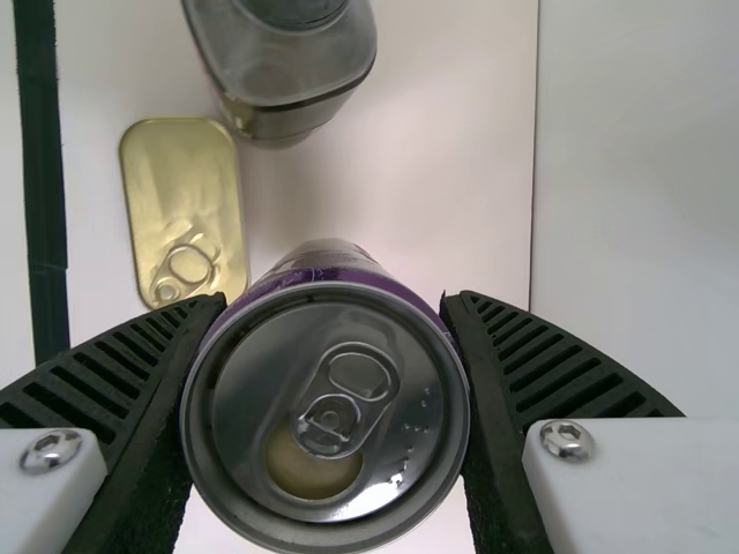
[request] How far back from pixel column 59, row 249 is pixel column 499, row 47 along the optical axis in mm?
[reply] 60 mm
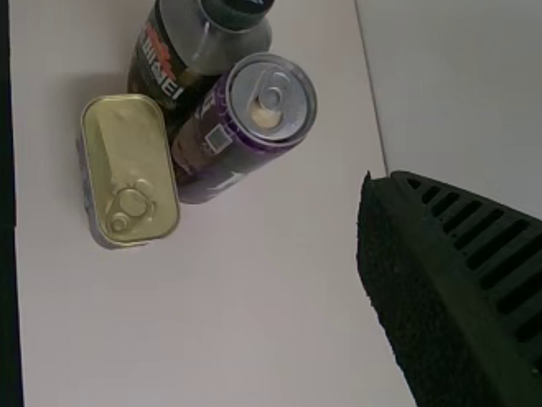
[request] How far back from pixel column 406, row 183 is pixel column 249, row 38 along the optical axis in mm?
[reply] 265 mm
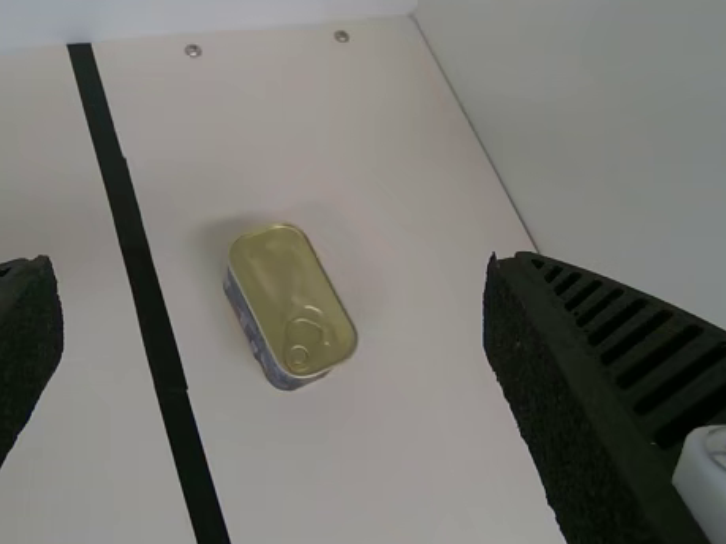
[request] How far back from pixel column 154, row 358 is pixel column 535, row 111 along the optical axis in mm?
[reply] 105 mm
